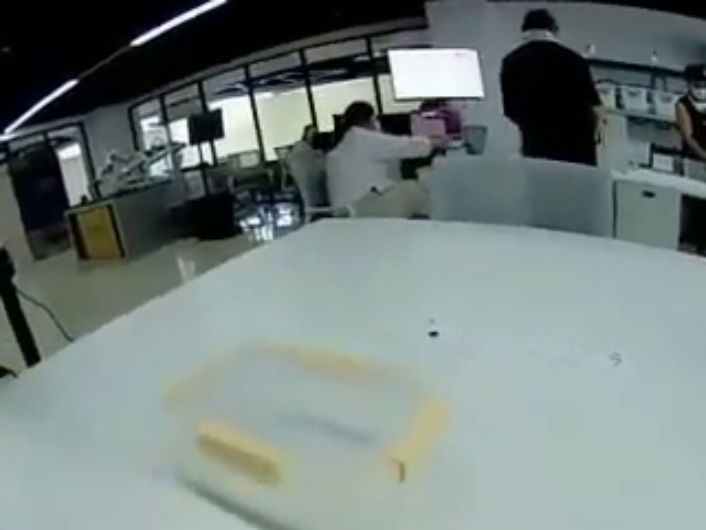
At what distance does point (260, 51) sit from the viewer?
540.5cm

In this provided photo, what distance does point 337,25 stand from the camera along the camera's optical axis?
5093 mm

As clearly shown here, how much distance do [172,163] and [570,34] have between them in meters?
4.501

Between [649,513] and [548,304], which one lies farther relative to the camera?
[548,304]

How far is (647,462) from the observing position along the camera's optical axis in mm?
280

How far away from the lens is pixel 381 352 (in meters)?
0.479

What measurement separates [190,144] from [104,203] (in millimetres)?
1035

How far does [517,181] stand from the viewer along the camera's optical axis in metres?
1.013

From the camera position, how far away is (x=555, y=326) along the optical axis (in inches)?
20.18

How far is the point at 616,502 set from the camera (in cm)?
24.9

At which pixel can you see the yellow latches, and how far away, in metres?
[238, 454], 0.248 metres

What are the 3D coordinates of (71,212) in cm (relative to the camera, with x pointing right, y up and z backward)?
(-296.0, 72.1, -434.4)

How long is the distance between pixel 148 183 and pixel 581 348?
4.939 meters

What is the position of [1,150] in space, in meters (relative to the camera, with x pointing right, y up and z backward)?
(-4.398, 1.827, -4.693)

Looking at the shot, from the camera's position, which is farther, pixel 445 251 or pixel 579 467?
pixel 445 251

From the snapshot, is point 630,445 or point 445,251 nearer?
point 630,445

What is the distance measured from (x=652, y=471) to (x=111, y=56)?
5467mm

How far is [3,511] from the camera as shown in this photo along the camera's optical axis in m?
0.257
